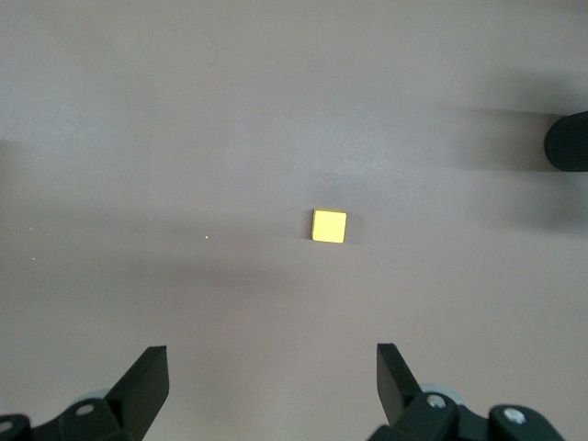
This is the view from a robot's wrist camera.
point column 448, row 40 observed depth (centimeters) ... 59
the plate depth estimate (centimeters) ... Not in frame.
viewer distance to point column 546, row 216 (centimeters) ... 62
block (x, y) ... column 329, row 225
